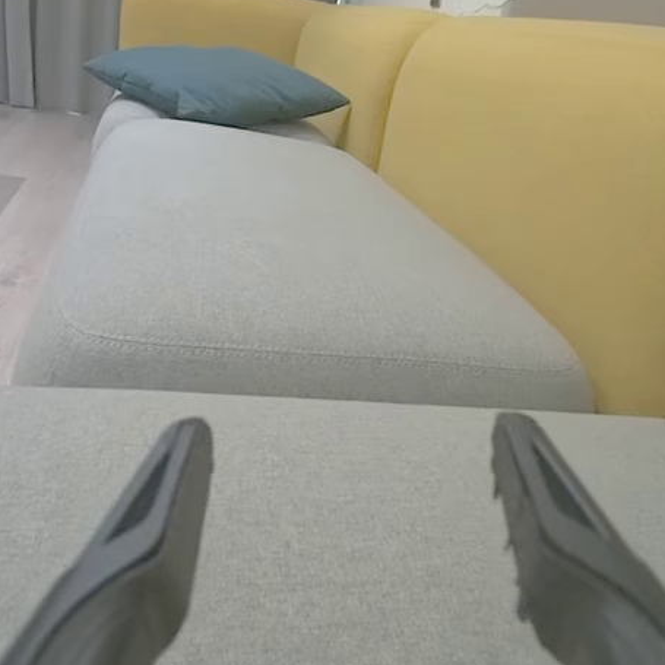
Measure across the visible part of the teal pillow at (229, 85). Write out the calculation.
Physical size ~ 66.1 cm
Edge pixels: (85, 66), (347, 102)
Size in the image = sqrt((347 - 85)**2 + (102 - 66)**2) = 264 px
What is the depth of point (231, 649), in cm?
26.8
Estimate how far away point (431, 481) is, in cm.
39.9
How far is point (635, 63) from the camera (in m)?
0.83
